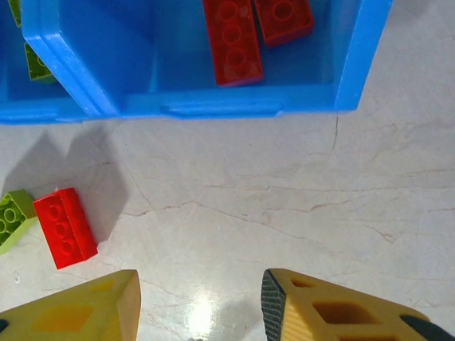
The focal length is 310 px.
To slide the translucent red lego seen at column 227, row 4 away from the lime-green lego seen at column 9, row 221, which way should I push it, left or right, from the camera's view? Right.
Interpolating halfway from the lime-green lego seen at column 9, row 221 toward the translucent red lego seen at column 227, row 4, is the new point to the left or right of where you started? Right.
